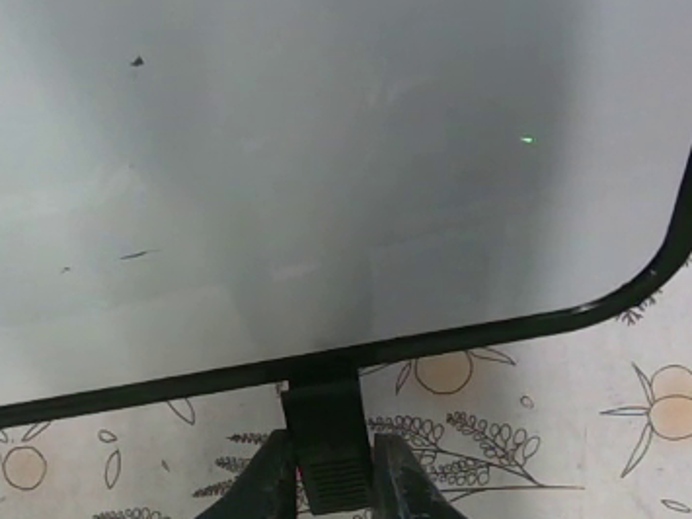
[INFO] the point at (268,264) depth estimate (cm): 12.5
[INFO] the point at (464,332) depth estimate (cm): 14.1
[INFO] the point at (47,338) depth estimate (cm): 13.2
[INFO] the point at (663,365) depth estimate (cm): 16.9
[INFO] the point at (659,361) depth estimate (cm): 16.9
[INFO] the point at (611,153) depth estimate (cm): 11.4
